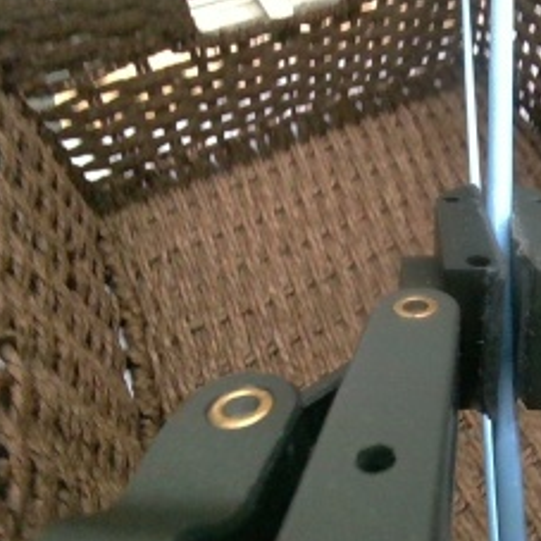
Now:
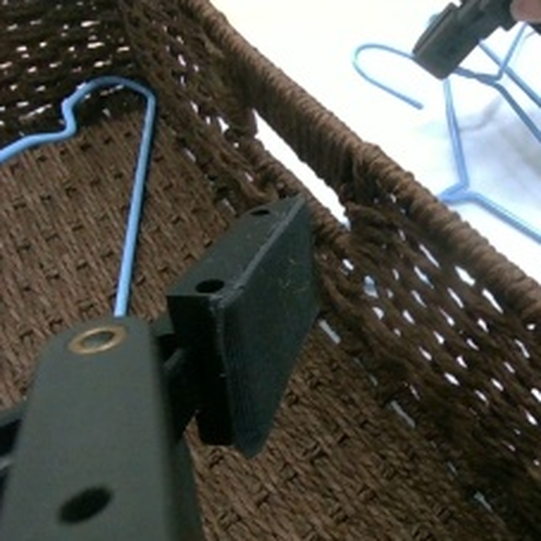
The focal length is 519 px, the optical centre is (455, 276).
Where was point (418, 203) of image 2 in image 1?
out of view
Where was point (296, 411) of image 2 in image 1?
out of view
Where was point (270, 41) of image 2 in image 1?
out of view
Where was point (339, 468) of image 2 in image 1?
out of view
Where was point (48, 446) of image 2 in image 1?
on the gripper
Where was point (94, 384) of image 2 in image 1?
on the gripper
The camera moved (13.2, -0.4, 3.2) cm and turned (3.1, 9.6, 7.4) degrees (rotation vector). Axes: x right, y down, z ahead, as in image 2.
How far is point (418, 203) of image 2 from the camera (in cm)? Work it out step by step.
Same point in image 1: out of view, so can't triangulate
Depth ≈ 15.3 cm
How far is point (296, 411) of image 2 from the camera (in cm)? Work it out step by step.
Same point in image 1: out of view, so can't triangulate
Depth ≈ 22.1 cm
